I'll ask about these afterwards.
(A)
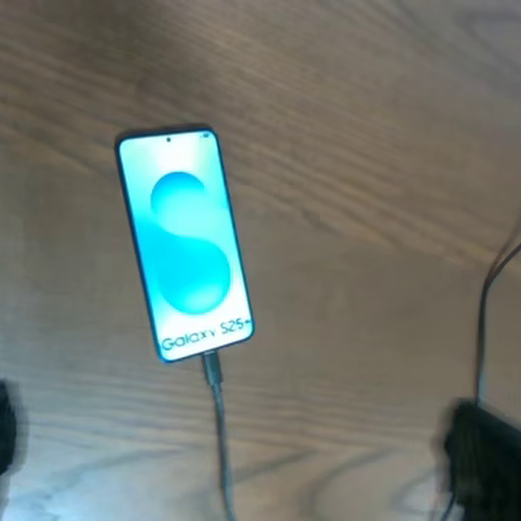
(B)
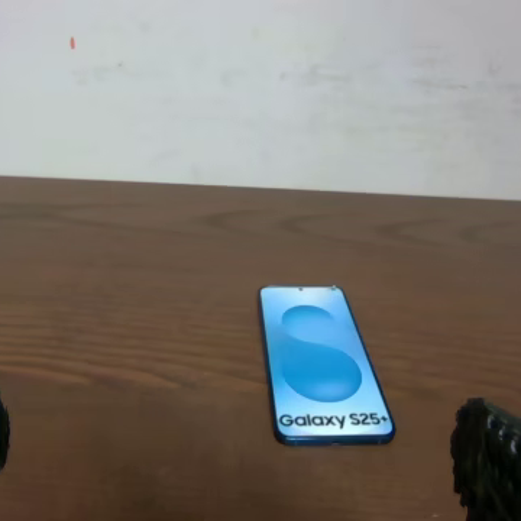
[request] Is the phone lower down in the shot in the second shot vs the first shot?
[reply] yes
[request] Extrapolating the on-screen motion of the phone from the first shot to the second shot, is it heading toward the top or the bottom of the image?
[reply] the bottom
